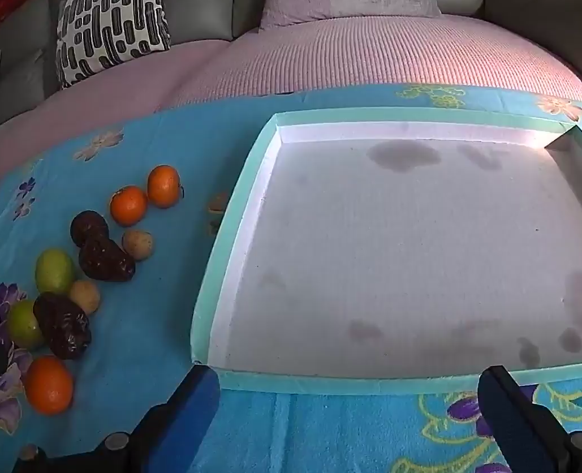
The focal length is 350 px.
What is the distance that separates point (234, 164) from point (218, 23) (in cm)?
81.0

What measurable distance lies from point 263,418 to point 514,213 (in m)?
0.21

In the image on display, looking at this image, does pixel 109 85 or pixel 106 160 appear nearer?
pixel 106 160

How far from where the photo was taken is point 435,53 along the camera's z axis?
0.44 meters

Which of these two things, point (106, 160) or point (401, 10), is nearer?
point (106, 160)

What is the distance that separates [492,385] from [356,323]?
0.10 metres

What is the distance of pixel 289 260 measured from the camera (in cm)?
21.9

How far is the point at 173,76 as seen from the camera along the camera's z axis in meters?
0.66

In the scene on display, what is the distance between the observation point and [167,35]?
31.05 inches

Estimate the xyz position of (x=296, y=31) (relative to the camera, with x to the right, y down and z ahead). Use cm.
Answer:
(-0.6, -41.9, 62.0)

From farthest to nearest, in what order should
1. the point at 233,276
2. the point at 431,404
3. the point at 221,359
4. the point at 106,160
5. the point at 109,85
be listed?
the point at 109,85
the point at 106,160
the point at 233,276
the point at 221,359
the point at 431,404

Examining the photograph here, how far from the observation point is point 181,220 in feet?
0.90

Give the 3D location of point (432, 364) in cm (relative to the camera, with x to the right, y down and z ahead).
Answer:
(7.0, 6.4, 15.5)

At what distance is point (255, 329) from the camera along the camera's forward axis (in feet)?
0.62

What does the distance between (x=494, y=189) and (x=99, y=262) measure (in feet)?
0.99

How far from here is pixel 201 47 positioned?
2.685 ft

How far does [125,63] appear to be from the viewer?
0.77 m

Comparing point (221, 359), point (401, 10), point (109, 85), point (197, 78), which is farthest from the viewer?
point (109, 85)

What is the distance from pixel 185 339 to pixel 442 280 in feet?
0.51

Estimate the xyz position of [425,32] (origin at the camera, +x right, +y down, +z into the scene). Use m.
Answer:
(0.220, -0.375, 0.512)

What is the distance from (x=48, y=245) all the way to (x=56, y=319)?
15.2 cm

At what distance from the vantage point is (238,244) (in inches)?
8.84

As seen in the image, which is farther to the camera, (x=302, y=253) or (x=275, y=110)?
(x=275, y=110)
